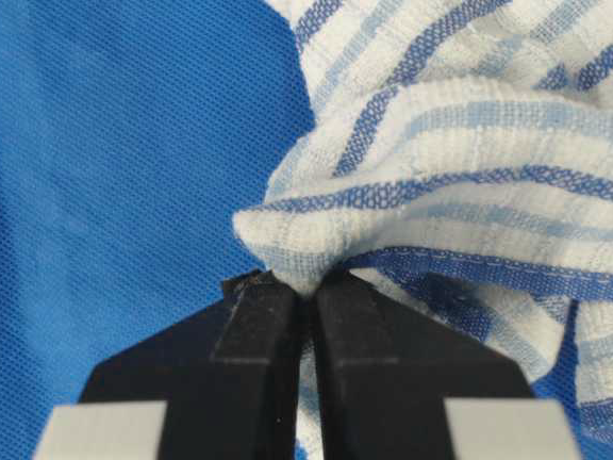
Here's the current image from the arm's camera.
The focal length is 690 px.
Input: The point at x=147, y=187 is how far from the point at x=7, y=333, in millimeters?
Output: roughly 57 millimeters
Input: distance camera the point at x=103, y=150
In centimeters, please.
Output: 19.1 centimeters.
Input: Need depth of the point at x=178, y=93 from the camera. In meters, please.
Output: The point at x=178, y=93 sits about 0.190 meters away.
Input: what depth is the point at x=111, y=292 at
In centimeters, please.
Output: Its depth is about 18.9 centimeters.
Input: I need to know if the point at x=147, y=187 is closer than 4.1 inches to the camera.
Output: no
